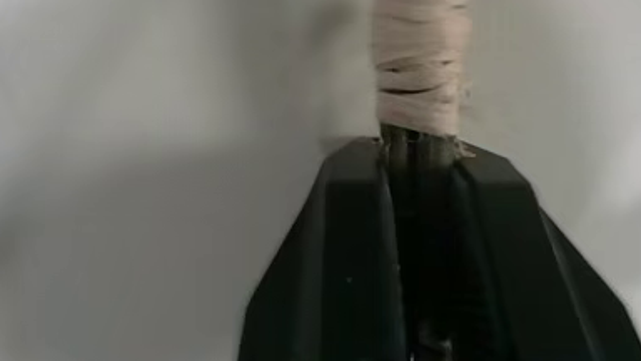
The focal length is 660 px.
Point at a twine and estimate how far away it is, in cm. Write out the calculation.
Pixel: (416, 62)
Edges: (371, 42), (466, 45)
Apparent size = sqrt((466 - 371)^2 + (45 - 42)^2) = 95 px
True size: about 1.3 cm
Distance = focal length * true size / apparent size = 660 * 1.3 / 95 = 9.0 cm
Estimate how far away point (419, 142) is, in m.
0.088
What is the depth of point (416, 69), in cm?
8.8
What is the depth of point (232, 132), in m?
0.120
